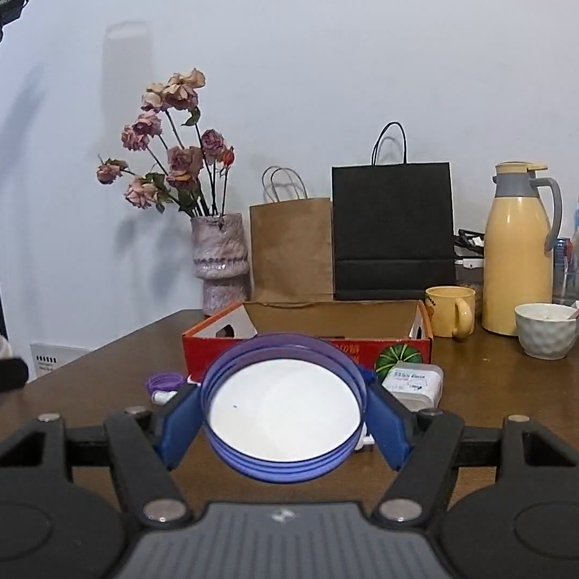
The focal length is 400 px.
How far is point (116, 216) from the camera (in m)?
1.108
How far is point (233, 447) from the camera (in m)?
0.128
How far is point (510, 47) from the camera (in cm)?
71.2
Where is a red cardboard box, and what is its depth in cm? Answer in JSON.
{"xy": [353, 328], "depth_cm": 70.1}
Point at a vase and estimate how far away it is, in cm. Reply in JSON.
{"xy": [222, 265], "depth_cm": 90.6}
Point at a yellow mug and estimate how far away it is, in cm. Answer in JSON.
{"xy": [452, 318], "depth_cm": 65.6}
